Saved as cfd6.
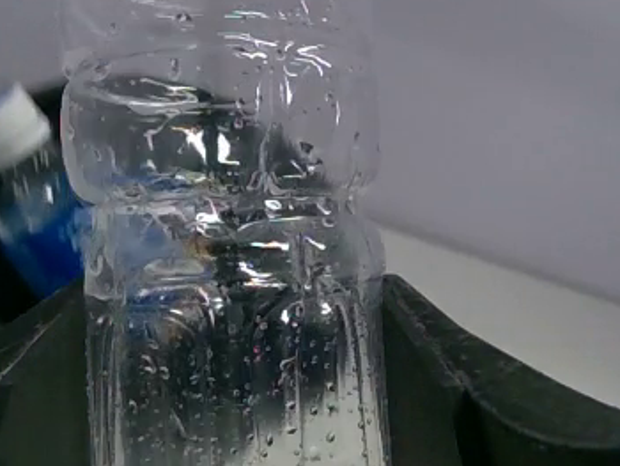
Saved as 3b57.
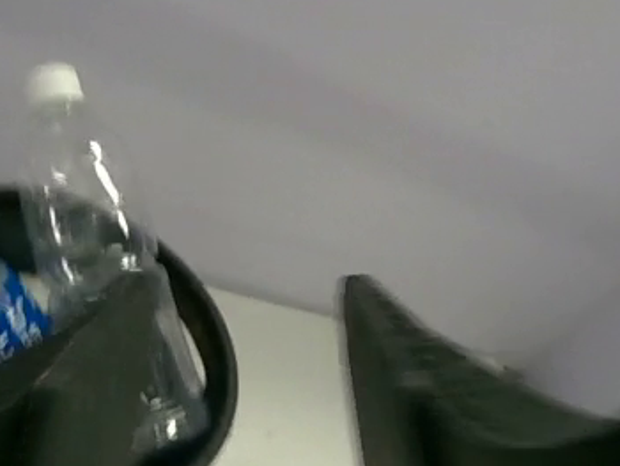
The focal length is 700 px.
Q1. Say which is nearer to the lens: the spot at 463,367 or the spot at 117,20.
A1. the spot at 463,367

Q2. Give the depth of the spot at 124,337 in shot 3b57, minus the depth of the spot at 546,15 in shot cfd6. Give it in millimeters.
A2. -460 mm

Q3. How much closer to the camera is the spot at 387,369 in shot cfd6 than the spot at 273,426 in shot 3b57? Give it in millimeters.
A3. 575 mm

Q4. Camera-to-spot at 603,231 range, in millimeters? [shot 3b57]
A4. 879 mm

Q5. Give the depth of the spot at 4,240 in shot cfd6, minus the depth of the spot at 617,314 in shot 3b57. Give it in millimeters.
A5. -643 mm

